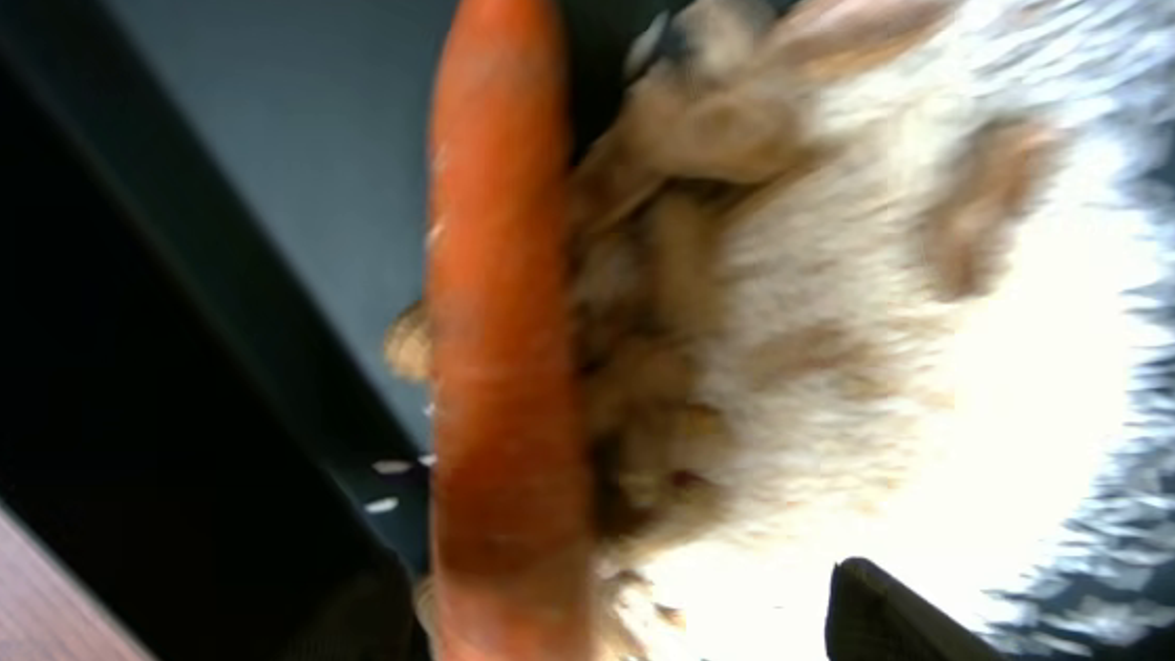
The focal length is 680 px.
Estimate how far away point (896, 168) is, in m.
0.10
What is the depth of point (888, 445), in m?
0.12
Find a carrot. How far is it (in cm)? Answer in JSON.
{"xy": [515, 538], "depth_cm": 9.5}
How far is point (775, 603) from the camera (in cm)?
13.3
